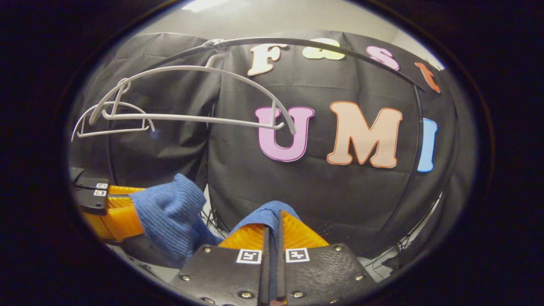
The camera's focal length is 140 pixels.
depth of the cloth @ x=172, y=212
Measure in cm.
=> Approx. 9.4 centimetres
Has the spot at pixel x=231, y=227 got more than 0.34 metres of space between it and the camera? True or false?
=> True
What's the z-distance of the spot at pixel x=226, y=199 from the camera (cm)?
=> Approx. 78.8 centimetres
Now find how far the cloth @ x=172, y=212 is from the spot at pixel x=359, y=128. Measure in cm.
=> Approx. 62.2 centimetres
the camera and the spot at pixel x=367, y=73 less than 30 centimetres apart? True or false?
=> False
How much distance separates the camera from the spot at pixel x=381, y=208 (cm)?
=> Approx. 44.4 centimetres
